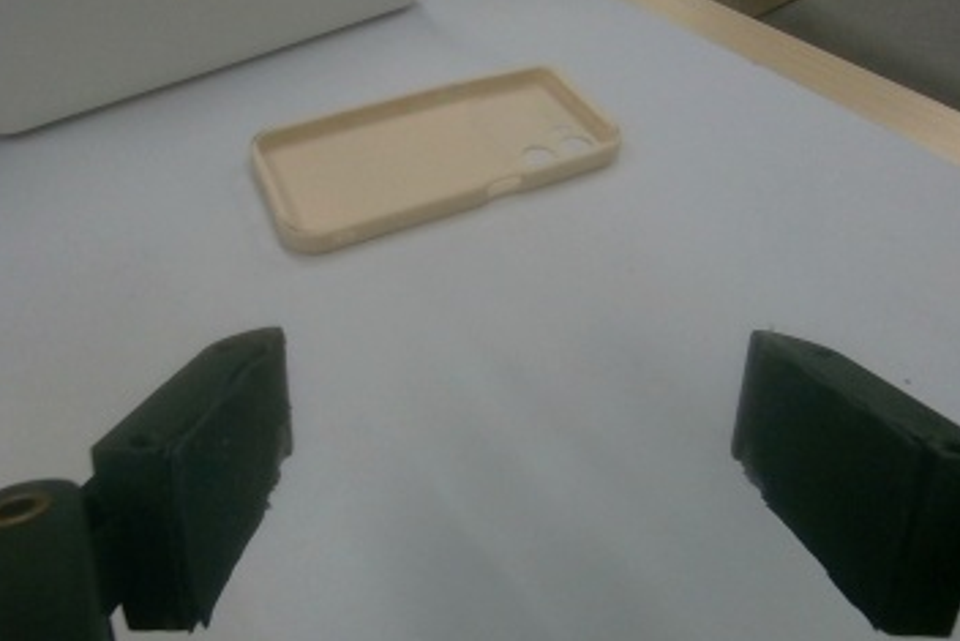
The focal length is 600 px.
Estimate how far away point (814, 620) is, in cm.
16.5
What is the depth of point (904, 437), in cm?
6.6
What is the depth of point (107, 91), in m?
0.297
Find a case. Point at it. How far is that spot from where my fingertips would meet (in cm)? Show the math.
Where the fingertips would meet: pixel (506, 353), depth ~ 11.2 cm
Case: pixel (435, 156), depth ~ 28.6 cm
Ahead = object depth - fingertip depth = 28.6 - 11.2 = 17.4 cm
Right of the fingertips ~ -2.1 cm
Down from the fingertips ~ -8.5 cm
Distance = sqrt(ahead**2 + right**2 + down**2) = sqrt(17.4**2 + (-2.1)**2 + (-8.5)**2) = 19.5 cm
